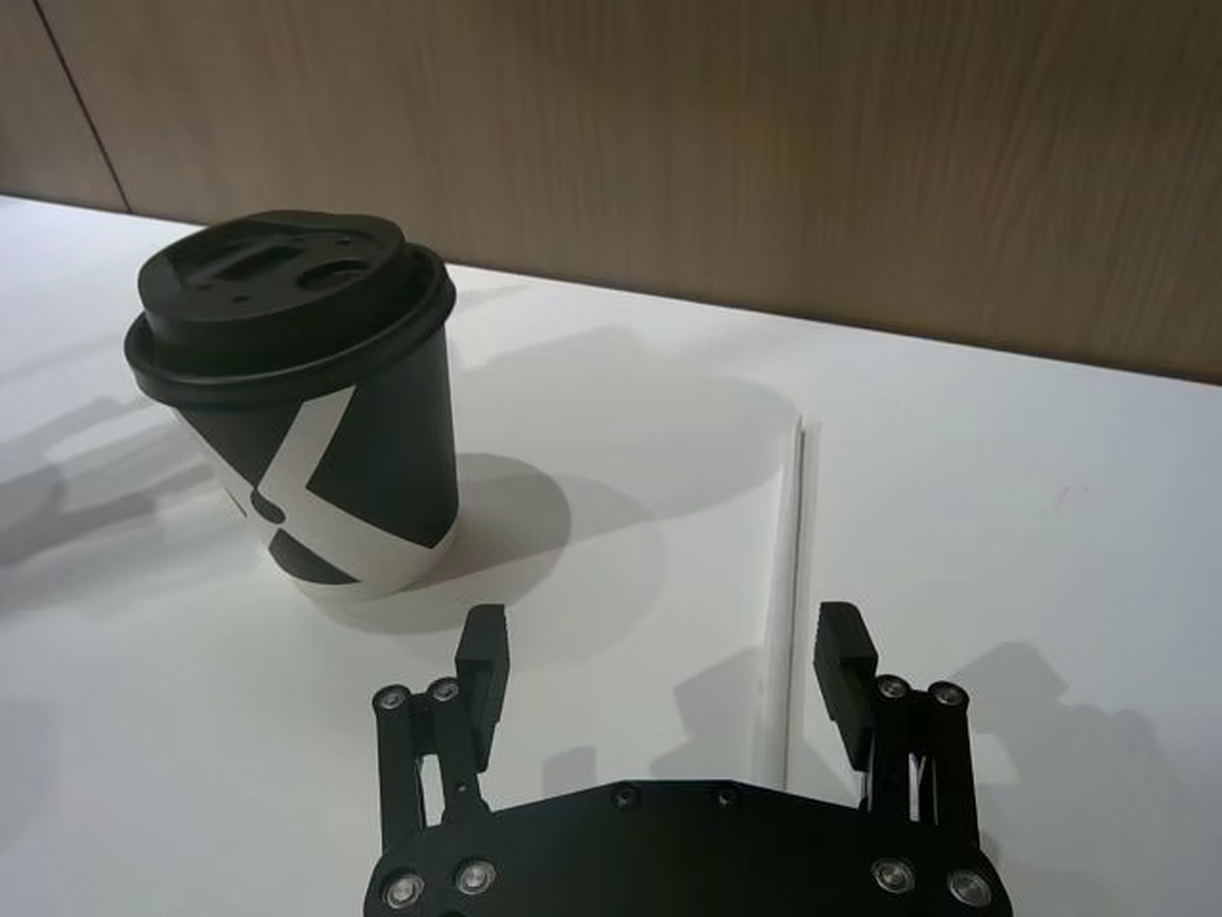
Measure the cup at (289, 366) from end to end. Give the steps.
Physical size: about 11.6 cm
Opposite edges: (287, 212), (294, 581)
Size in pixels = sqrt((294 - 287)^2 + (581 - 212)^2) = 369 px
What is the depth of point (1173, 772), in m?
0.189
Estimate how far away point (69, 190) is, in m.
0.636
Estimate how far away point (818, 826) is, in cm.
10.8
